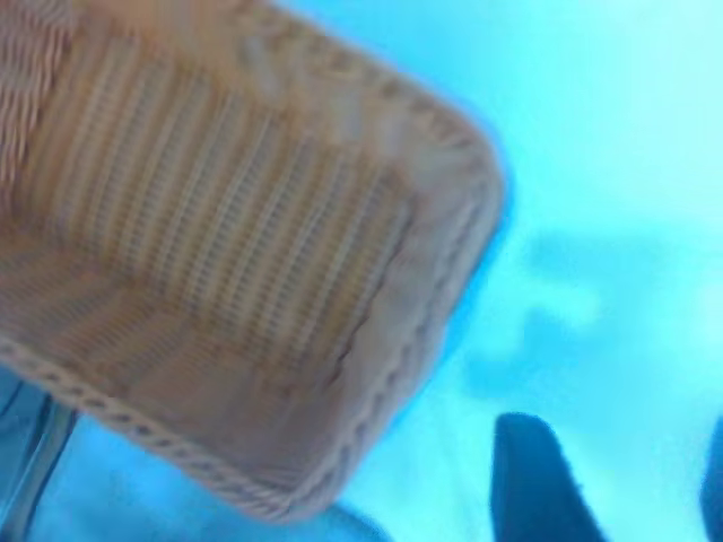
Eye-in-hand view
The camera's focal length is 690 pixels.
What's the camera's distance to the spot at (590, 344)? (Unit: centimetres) 39.3 cm.
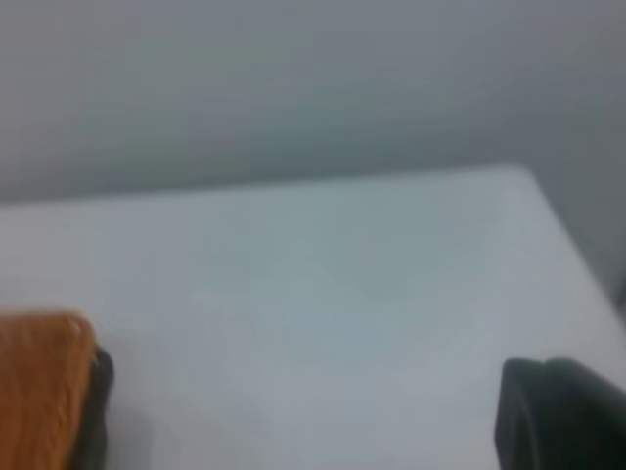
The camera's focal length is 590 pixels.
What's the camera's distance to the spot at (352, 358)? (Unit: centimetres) 51.3 cm.
